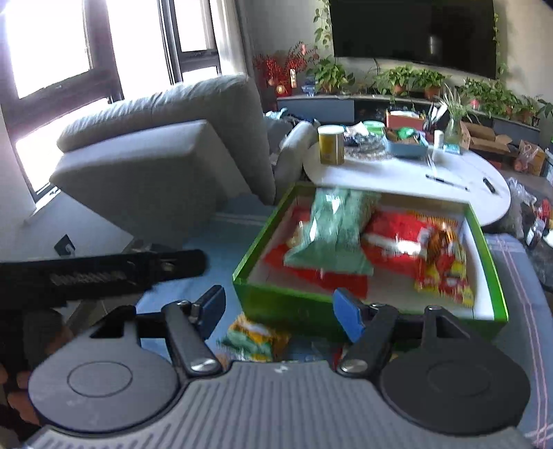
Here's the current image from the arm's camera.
Question: How far does pixel x=373, y=71 sit from pixel x=378, y=169, in m? Just the number.
Answer: 1.69

Question: How big is the depth gap between pixel x=227, y=27 and pixel x=378, y=169, in m? Just the number.
Answer: 0.78

Question: Let me know the depth of pixel x=140, y=78. (in m) Just the number.
Answer: 1.18

Question: Which one is closer to the lens, pixel x=373, y=71 or pixel x=148, y=66, in this image?
Answer: pixel x=148, y=66

